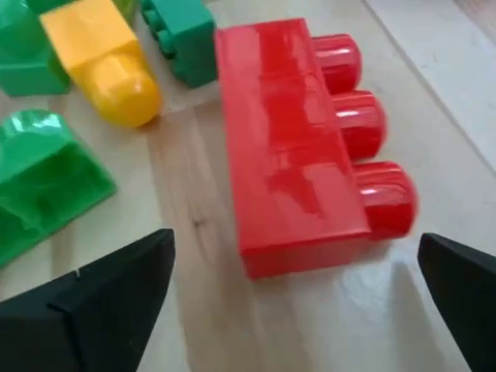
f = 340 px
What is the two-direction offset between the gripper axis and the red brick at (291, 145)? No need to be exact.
left: 0 cm; up: 3 cm

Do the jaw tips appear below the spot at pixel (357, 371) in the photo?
no

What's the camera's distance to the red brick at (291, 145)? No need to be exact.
11 cm

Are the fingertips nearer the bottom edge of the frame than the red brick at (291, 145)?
yes

